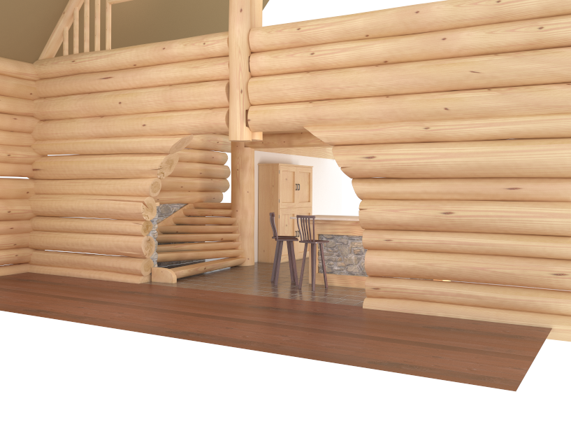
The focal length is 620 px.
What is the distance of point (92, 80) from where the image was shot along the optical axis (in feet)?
39.8

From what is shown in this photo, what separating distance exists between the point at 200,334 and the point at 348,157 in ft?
11.8

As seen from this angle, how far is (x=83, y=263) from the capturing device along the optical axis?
1232 centimetres

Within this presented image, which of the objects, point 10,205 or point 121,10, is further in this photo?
point 121,10

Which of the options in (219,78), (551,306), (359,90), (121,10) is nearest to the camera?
(551,306)

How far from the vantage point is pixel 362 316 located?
8733 millimetres

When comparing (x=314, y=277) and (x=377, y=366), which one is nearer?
(x=377, y=366)

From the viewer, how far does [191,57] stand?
1104 centimetres

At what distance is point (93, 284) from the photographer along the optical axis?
11.4 metres

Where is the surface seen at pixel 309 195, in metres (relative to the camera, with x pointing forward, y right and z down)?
(16.37, 0.63, -0.50)

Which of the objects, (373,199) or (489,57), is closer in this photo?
(489,57)

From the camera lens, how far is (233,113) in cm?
1039

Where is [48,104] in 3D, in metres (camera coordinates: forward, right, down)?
(12.70, -4.91, -2.27)

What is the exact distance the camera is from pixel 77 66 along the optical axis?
12.3 m

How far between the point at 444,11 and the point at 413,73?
948 millimetres

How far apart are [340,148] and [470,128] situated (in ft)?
6.51

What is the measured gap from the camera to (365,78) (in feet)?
30.6

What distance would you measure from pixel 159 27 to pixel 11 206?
5.54m

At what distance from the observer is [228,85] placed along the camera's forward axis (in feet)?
34.8

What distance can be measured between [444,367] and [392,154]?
3731 mm

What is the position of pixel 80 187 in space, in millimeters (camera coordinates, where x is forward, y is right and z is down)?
(12456, -4153, -537)

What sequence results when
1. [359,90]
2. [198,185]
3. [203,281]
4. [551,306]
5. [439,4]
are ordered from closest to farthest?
[551,306], [439,4], [359,90], [203,281], [198,185]

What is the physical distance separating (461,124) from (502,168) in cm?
83
